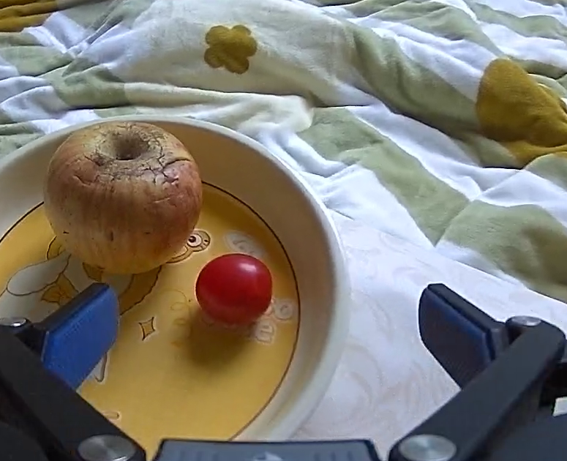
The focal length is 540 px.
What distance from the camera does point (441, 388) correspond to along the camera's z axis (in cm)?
22.8

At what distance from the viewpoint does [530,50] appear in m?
0.676

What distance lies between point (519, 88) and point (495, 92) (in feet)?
0.095

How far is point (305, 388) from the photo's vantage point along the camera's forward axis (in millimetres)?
196

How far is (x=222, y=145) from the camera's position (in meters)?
0.270

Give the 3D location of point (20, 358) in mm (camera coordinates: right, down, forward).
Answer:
(-42, 22, 80)

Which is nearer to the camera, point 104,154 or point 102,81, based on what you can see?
point 104,154

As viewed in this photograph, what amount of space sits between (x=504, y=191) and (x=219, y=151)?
0.321 meters

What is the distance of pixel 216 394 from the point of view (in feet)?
0.715

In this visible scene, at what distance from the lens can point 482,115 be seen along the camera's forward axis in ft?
1.847

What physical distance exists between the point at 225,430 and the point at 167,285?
7.5cm

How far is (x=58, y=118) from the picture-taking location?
586 mm

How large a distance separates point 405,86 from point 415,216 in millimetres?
177

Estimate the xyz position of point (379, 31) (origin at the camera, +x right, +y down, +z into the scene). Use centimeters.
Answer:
(11.9, -24.1, 62.8)

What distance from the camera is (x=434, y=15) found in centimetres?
64.7

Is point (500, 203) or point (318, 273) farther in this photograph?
point (500, 203)

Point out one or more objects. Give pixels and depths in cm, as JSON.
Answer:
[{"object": "wrinkled yellow-brown apple", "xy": [123, 196], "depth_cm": 20.6}, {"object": "red cherry tomato", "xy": [234, 287], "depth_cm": 22.5}]

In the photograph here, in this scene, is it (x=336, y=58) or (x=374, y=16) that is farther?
(x=374, y=16)
